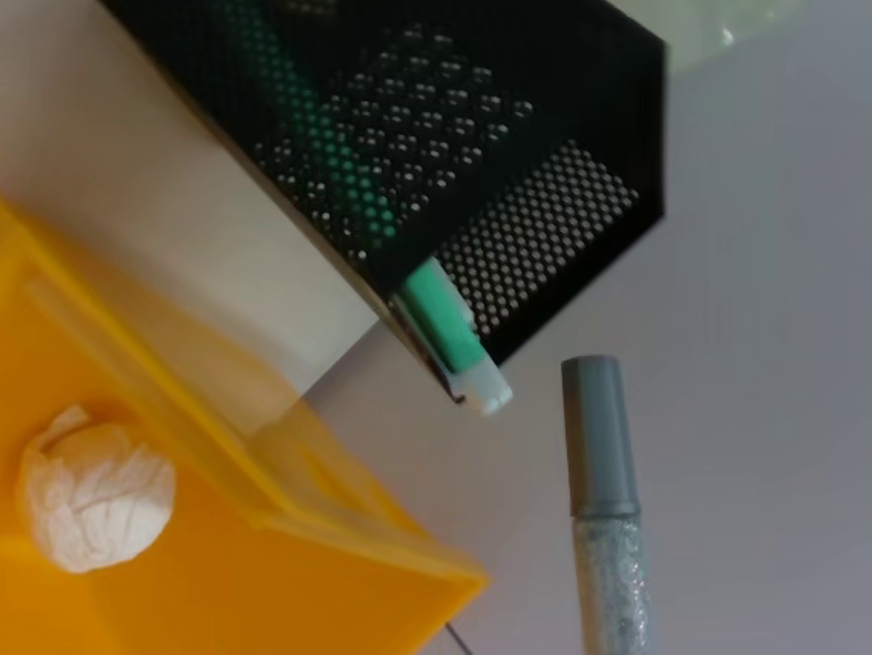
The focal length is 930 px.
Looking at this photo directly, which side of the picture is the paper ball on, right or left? Left.
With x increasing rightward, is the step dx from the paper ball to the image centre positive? Yes.
